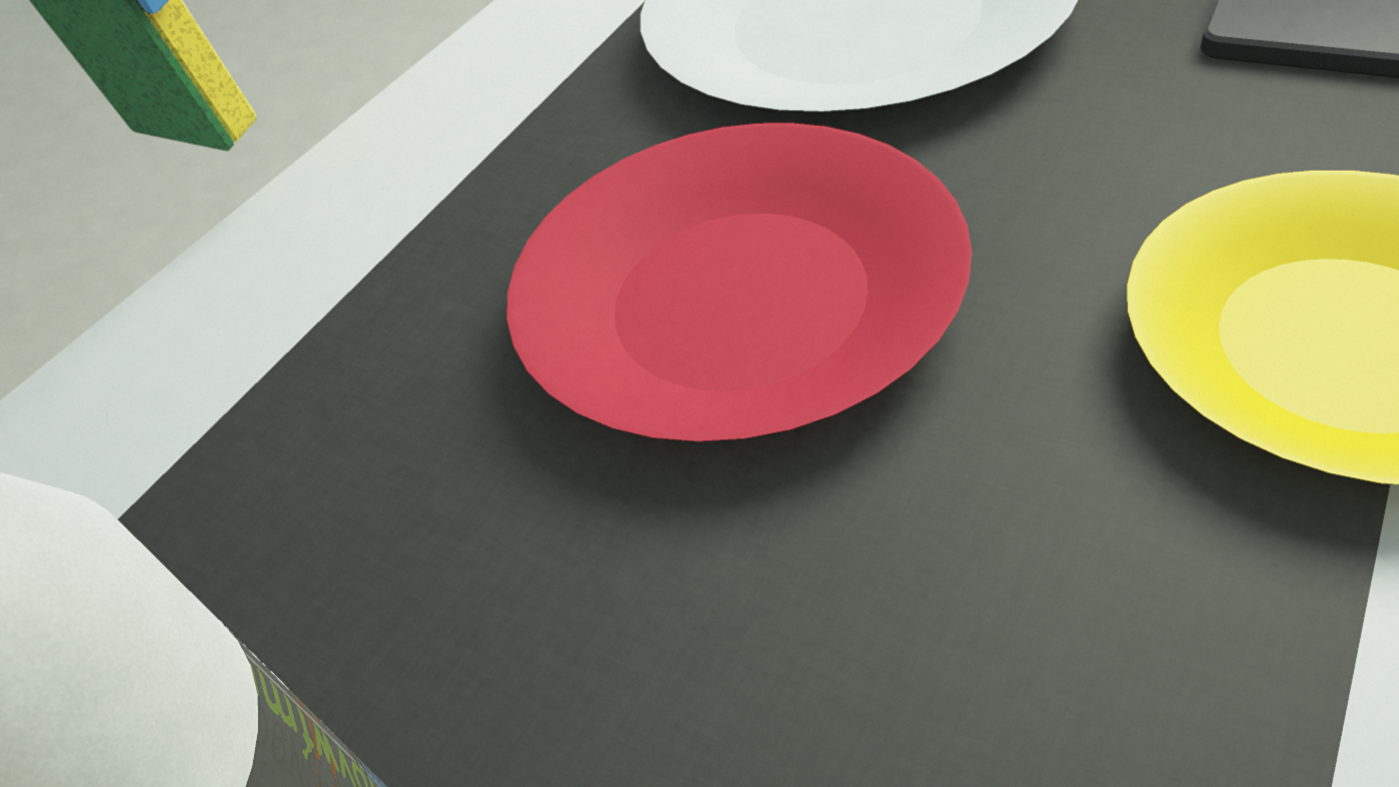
**Which has the larger depth value, the spot at (x=391, y=145) or the plate seen at (x=738, y=282)?**
spot at (x=391, y=145)

**Determine whether the spot at (x=637, y=99) or the spot at (x=8, y=494) is closer to the camera.**
spot at (x=8, y=494)

**Which is closer to where the photo was taken from, the spot at (x=206, y=549) or the spot at (x=657, y=159)?**
spot at (x=206, y=549)

**Looking at this photo, would you say the spot at (x=1190, y=349) is nearer to the camera than the spot at (x=713, y=195)? Reply YES or NO.**
YES.

**Give an estimate of the distance between the spot at (x=8, y=494) and the plate seen at (x=738, y=282). (in millimetres) Leave out the unit.**
329

**How far are the spot at (x=391, y=145) and the spot at (x=713, y=195) from each other (millimetres)? Leave out the unit.**
208

**How far does the spot at (x=1190, y=349) sit from the spot at (x=206, y=549) (millimetres)? Leave out the unit.**
377

